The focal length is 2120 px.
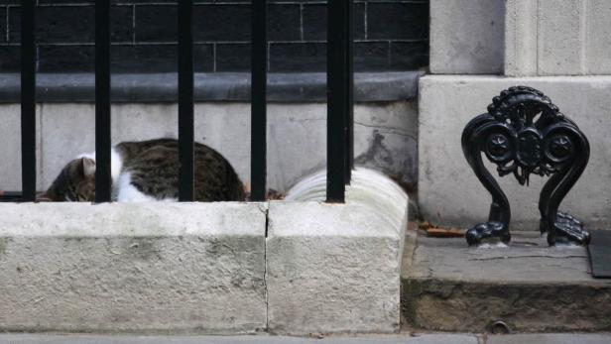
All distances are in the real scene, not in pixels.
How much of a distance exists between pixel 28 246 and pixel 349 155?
2118mm

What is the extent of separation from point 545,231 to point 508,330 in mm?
1730

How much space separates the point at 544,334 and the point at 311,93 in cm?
423

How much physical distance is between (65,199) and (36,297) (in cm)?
281

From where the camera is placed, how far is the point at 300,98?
11.6 meters

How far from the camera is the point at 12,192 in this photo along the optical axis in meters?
11.7

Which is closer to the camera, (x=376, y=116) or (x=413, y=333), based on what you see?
(x=413, y=333)

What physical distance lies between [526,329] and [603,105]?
3064 millimetres

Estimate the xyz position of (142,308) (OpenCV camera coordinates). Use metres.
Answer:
(-0.58, 0.49, 7.54)

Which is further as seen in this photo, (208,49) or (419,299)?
(208,49)

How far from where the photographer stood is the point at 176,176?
35.0 feet

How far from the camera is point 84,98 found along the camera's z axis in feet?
38.7

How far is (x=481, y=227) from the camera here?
9086 mm

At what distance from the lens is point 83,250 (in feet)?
24.7

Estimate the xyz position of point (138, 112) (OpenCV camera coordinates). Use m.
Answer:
(-0.93, -0.33, 11.81)

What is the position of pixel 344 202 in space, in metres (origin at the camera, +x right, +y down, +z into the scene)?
(0.14, 0.11, 7.81)

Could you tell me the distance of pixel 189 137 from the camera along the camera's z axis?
25.8 ft

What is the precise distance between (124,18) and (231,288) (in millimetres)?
4784

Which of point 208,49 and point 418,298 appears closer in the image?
point 418,298

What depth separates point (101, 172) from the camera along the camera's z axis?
7.88 meters

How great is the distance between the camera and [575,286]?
7543 millimetres
